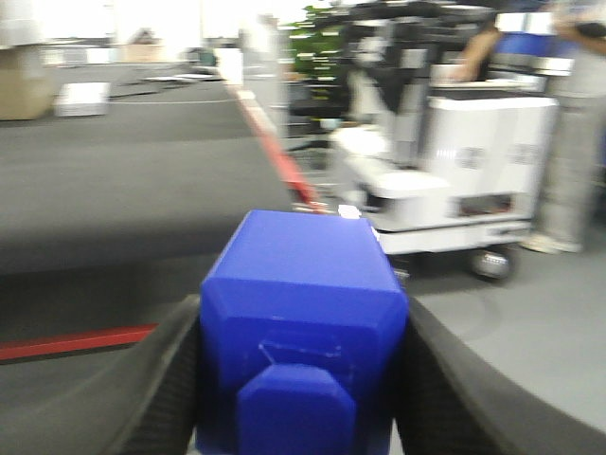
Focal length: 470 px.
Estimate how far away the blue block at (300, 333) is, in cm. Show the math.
True span ≈ 4.2 cm
Opposite edges: (201, 331), (403, 337)
Apparent span = √((403 - 201)² + (337 - 331)²) = 202 px
Distance from the camera = focal length × true span / apparent span = 470 × 4.2 / 202 = 9.8 cm
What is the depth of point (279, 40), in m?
1.415
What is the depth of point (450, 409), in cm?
7.6
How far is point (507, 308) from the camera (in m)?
2.043
